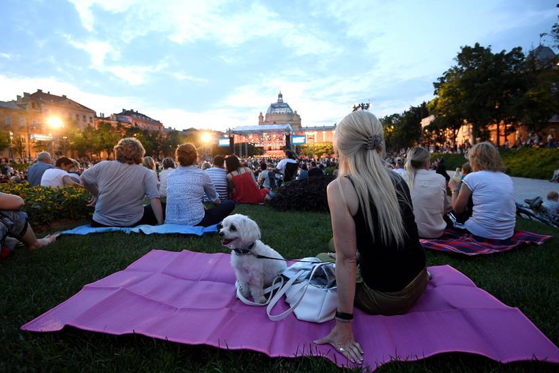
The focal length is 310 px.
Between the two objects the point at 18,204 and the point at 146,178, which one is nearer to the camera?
the point at 18,204

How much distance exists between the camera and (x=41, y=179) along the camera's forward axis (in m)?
7.50

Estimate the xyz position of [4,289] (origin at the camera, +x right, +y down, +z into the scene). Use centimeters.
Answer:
(-247, 93, 287)

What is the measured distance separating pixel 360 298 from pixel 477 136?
1773 inches

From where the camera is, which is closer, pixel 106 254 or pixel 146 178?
pixel 106 254

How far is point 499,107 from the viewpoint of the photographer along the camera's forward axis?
1159 inches

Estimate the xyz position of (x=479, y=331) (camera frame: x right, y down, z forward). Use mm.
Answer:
(1339, 974, 2024)

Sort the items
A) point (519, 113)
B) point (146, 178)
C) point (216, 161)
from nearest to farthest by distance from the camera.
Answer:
point (146, 178) < point (216, 161) < point (519, 113)

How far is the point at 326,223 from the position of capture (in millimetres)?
6266

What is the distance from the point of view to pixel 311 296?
7.86 ft

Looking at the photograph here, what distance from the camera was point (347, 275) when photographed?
6.35 feet

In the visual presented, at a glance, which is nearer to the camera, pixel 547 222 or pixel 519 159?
pixel 547 222

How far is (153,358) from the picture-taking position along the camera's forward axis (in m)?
1.94

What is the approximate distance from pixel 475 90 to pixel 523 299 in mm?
32859

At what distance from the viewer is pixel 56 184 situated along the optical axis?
24.6ft

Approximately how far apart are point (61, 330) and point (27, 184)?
280 inches

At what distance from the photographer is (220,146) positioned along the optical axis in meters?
36.2

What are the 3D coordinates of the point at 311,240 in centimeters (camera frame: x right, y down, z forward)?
(50, 84, 480)

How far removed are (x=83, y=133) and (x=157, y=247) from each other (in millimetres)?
59492

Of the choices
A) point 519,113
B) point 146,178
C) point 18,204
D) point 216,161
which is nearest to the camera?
point 18,204

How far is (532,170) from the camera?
18.8 metres

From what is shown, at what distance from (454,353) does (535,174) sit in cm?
2177

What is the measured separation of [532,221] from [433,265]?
14.8 ft
